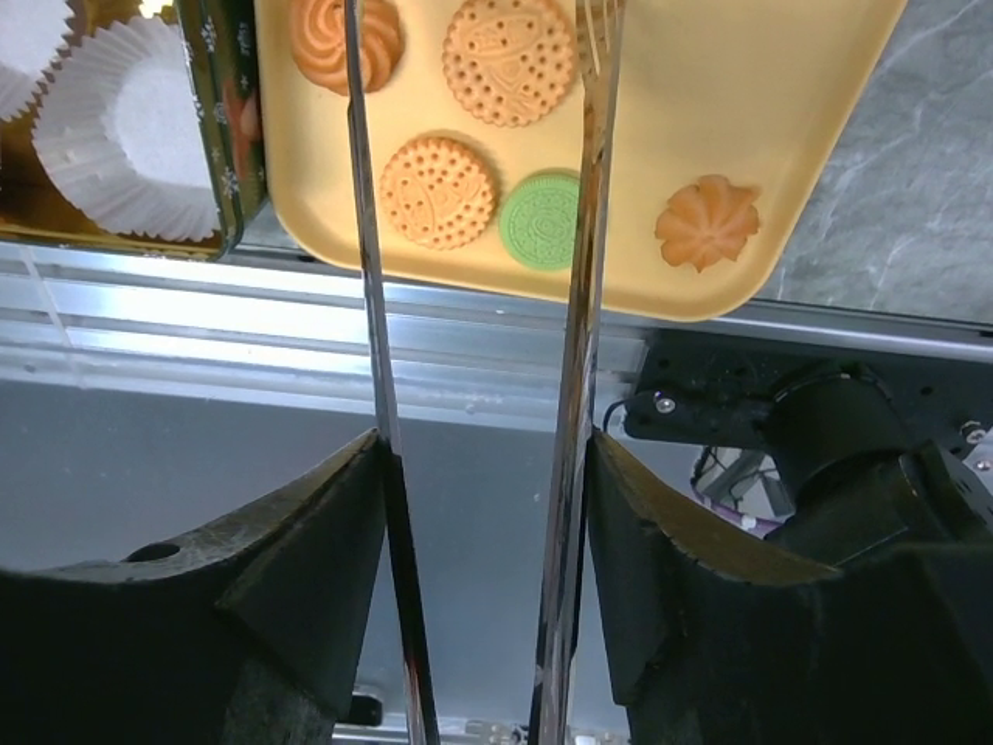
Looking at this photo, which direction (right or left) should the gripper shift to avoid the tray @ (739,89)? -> left
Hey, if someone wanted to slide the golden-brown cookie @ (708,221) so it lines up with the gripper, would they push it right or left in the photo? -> left
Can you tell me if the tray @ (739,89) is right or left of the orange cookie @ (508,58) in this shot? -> right
